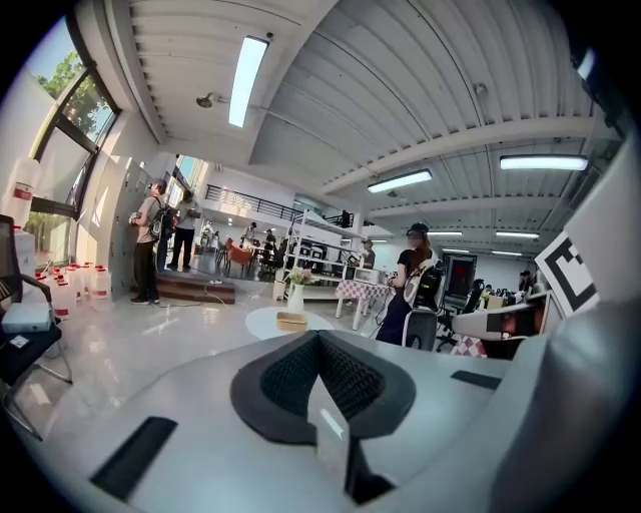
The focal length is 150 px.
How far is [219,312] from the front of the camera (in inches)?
75.64

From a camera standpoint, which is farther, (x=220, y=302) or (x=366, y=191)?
(x=366, y=191)

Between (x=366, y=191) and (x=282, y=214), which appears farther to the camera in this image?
(x=282, y=214)

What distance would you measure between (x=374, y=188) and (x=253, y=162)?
2.470 metres

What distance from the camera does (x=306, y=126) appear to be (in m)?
1.747

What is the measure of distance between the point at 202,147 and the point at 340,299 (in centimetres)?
399.7

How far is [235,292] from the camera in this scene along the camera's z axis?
9.604 feet

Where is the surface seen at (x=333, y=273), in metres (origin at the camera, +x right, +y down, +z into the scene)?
(0.516, 0.453, 4.526)

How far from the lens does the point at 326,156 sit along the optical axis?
2399 millimetres

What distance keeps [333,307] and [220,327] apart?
2.355 m

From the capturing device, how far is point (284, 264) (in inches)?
134.41

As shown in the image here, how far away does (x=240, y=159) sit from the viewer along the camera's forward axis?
8.349 feet

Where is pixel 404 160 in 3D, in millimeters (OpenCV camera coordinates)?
(1291, -1429, 1797)

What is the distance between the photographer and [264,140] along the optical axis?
2.110m

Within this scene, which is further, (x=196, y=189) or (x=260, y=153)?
(x=196, y=189)

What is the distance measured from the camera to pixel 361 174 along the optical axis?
2517mm

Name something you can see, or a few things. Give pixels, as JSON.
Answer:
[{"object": "container", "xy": [292, 321]}]

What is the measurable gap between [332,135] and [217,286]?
10.443ft
